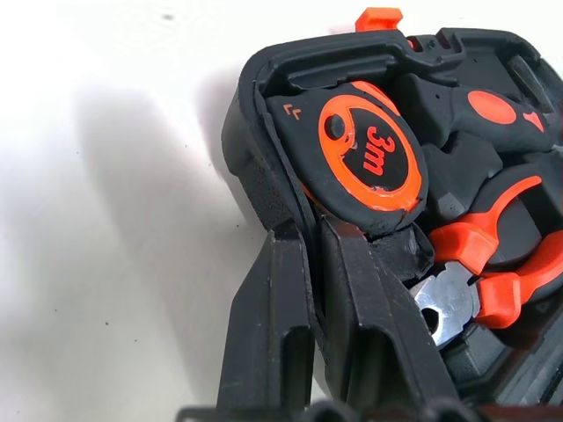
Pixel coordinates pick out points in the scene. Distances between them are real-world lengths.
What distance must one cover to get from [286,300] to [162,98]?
98mm

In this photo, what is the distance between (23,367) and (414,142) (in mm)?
138

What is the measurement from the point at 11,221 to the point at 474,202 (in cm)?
15.6

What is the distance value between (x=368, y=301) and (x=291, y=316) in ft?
0.048

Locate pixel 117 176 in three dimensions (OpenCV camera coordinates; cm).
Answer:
(-5.5, -1.2, 11.5)

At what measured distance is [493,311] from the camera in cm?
11.7

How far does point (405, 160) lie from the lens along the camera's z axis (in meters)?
0.119

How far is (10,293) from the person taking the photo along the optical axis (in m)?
0.094

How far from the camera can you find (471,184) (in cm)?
13.4

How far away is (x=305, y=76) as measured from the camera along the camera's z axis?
0.402ft

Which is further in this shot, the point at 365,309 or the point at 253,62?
the point at 253,62

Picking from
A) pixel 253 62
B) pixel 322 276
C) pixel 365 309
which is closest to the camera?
pixel 365 309

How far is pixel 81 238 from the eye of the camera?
0.105 m

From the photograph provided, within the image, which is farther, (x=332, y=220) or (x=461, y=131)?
(x=461, y=131)

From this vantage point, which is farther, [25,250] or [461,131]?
[461,131]

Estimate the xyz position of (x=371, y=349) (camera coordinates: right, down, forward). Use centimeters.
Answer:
(1.6, 2.4, 6.2)

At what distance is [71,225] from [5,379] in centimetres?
4.3

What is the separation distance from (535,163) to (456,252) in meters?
0.071

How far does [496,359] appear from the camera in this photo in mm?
117

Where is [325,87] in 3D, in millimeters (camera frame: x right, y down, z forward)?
(16, -46, 127)

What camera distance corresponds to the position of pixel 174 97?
0.427ft

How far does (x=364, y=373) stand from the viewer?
64 millimetres

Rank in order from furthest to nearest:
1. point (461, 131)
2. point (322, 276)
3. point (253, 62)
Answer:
point (461, 131)
point (253, 62)
point (322, 276)
